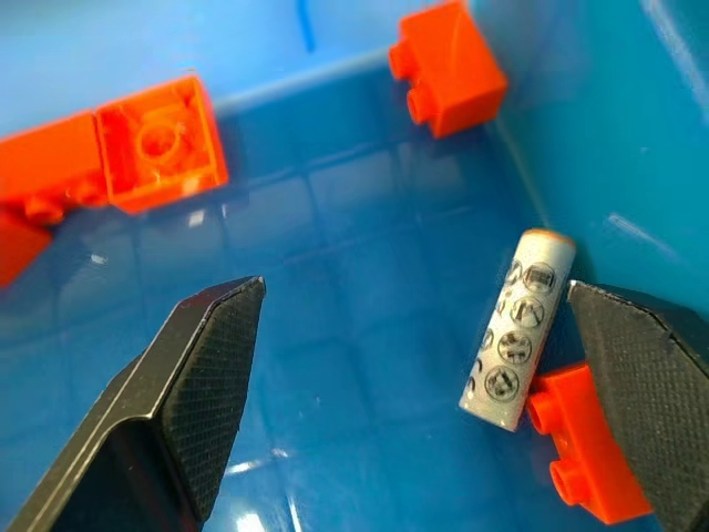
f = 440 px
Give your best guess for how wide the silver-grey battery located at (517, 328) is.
roughly 1.5 centimeters
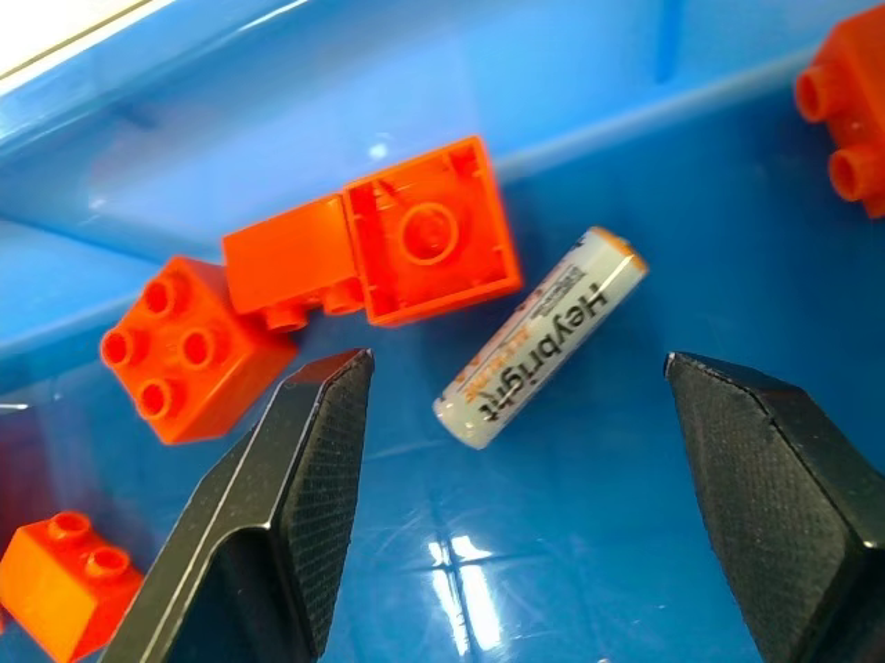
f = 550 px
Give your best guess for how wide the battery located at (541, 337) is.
roughly 1.4 centimeters
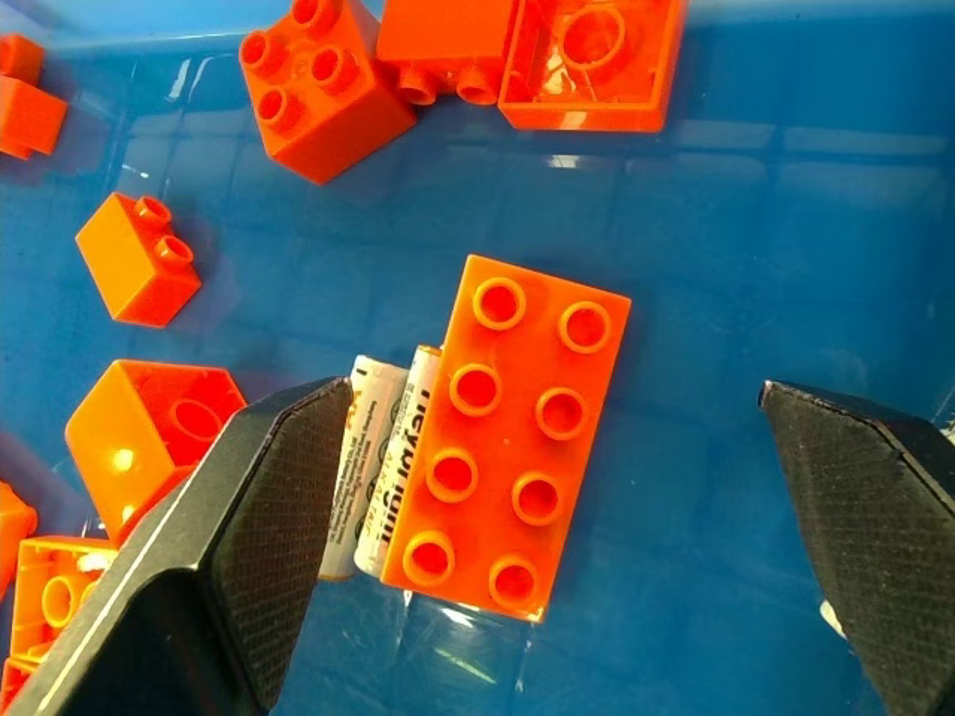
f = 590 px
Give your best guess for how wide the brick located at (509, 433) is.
roughly 3.0 centimeters
